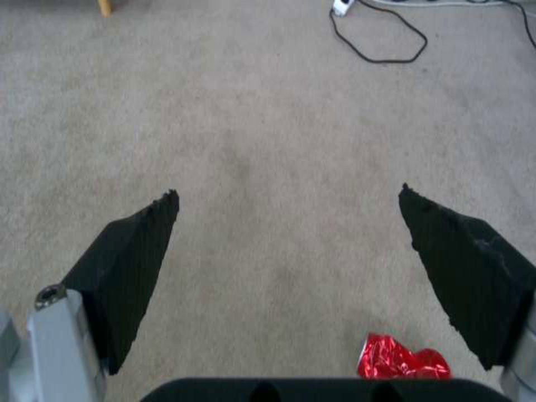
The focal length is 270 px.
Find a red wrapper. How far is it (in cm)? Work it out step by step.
Position in the image: (384, 360)
Opposite edges: (360, 355), (444, 359)
Size in the image = √((444 - 360)² + (359 - 355)²) = 84 px
Actual size ≈ 11.9 cm
Depth = focal length × actual size / size in the image = 270 × 11.9 / 84 = 38.2 cm
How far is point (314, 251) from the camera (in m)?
0.538
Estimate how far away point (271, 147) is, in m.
0.681
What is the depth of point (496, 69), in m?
0.863
